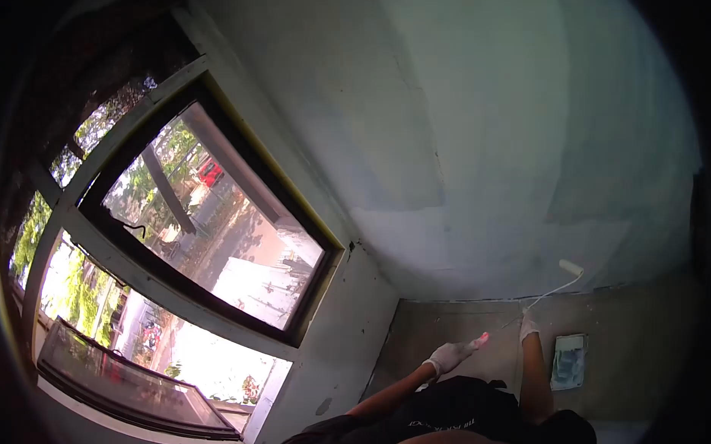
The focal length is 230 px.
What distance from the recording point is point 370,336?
4.287ft

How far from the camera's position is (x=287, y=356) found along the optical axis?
0.790 metres

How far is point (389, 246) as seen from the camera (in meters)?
1.134

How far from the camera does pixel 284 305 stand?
2.576m

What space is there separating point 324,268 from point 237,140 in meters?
0.659

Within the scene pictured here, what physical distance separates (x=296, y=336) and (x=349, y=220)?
0.549 meters

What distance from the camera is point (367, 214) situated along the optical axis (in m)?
0.985

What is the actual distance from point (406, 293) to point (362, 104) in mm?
1286

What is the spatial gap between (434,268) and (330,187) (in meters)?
0.813

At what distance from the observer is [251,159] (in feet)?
2.259

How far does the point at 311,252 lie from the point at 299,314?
57.5 cm

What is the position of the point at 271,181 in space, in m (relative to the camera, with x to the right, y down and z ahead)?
(-0.286, -0.140, 0.757)

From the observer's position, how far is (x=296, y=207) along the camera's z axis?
0.845 m

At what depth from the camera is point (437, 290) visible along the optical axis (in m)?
1.472

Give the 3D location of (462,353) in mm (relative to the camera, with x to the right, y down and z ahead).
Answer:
(291, 355, 513)

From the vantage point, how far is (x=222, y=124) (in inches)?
23.61

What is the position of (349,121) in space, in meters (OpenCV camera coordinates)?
(-0.016, -0.294, 0.638)
